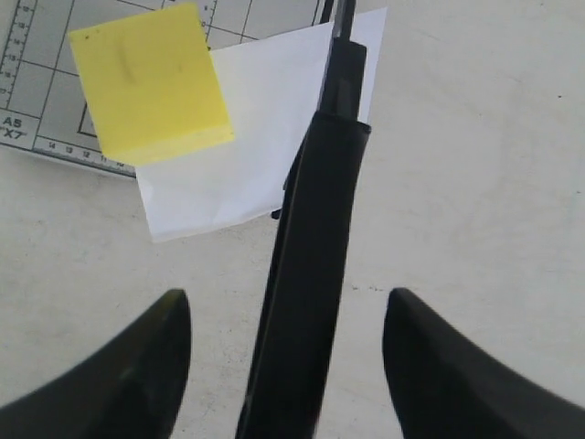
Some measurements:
fingertip-to-cube lateral offset: 6.1 cm to the left
the paper at (216, 187) forward offset from the fingertips along the gripper's axis: 15.8 cm
the cube vert. offset from the tool axis, wrist cam: 3.8 cm up
remaining end effector advance to the cube: 11.4 cm
